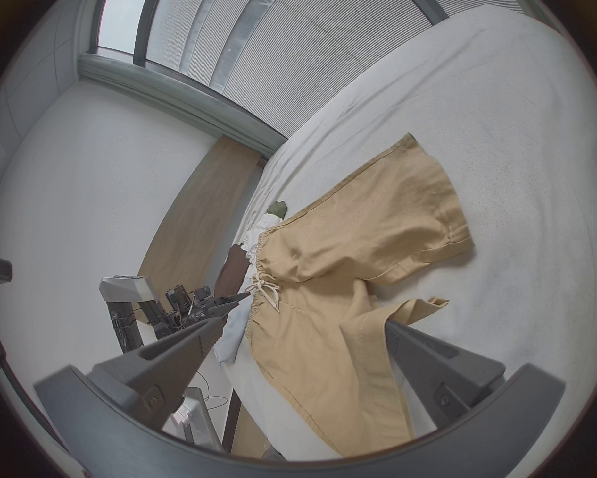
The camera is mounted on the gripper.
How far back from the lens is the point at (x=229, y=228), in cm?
Maybe 112.6 cm.

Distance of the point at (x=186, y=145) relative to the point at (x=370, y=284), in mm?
I'd say 1551 mm.

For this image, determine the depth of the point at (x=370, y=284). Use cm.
21.2 cm from the camera.

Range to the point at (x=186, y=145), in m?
It's about 1.069 m away.

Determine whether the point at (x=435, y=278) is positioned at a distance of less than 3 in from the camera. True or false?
False

